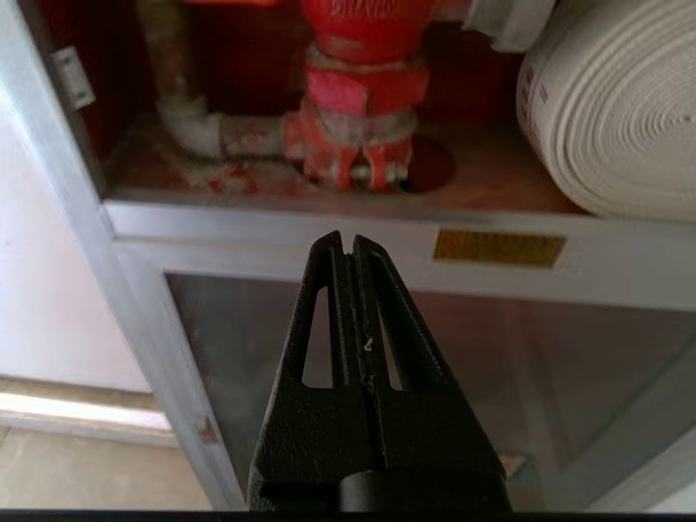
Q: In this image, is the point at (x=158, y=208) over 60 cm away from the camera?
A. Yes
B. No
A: B. No
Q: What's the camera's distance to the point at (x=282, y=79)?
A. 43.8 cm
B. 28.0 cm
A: A. 43.8 cm
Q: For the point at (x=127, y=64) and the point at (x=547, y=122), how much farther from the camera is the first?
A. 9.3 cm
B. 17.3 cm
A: A. 9.3 cm
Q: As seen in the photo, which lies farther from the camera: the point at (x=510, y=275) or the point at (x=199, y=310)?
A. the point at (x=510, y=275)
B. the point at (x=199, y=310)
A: B. the point at (x=199, y=310)
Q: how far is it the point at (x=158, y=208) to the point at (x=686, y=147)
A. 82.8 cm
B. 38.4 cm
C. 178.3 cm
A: B. 38.4 cm
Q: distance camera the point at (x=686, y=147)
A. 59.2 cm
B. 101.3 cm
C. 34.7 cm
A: C. 34.7 cm
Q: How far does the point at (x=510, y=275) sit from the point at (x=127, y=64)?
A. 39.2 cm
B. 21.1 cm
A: A. 39.2 cm
